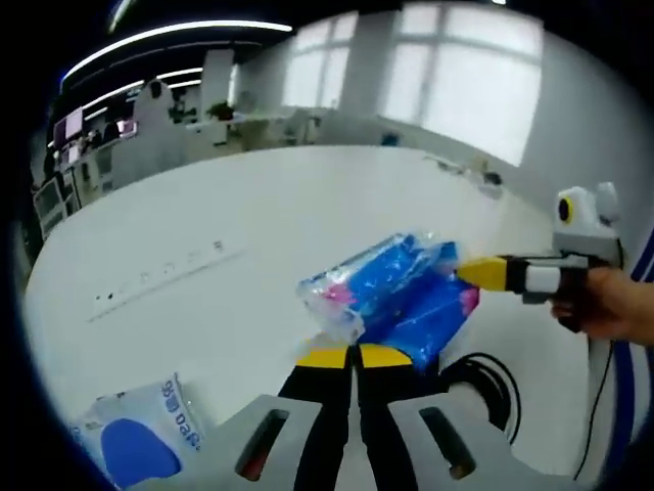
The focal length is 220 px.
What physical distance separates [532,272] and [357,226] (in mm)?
293

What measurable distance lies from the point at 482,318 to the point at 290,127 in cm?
296.7

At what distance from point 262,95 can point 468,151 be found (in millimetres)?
4365

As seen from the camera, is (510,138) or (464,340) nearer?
(464,340)

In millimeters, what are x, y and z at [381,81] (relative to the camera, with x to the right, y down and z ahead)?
(386, -2012, 1958)

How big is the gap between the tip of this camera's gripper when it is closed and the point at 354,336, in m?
0.013

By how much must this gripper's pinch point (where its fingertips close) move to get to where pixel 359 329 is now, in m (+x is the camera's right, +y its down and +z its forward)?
(0.009, -0.001, 0.010)

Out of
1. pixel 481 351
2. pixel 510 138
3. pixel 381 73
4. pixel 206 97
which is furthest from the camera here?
pixel 206 97

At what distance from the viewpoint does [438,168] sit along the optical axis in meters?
1.039

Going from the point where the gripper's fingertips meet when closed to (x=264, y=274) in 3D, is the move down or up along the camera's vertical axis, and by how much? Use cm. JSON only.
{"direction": "up", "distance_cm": 2.3}

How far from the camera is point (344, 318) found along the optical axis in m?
0.142

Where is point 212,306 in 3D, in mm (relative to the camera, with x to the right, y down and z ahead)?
(-152, 60, 202)

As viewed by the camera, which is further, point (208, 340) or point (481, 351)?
point (481, 351)

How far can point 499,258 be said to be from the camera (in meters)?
0.160

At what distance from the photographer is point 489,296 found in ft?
0.942

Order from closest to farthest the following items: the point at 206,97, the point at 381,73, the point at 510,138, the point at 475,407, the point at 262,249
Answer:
the point at 475,407, the point at 262,249, the point at 510,138, the point at 381,73, the point at 206,97

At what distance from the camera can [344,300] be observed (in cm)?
14.9

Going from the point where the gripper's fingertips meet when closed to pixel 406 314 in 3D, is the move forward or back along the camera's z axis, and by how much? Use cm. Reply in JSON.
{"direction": "forward", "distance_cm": 2.8}

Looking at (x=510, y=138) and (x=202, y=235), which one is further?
(x=510, y=138)

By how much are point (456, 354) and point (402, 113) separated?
2477mm

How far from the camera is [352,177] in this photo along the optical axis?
24.00 inches

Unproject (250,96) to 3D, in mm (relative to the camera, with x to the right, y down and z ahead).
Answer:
(-2398, -3805, 3905)

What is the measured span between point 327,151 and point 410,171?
1.172 feet

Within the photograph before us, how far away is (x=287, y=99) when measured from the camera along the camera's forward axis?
10.209 ft

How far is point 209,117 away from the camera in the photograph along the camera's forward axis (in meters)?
2.194

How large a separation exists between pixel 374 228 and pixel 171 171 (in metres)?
0.720

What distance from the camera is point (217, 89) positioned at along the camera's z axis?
3.261 m
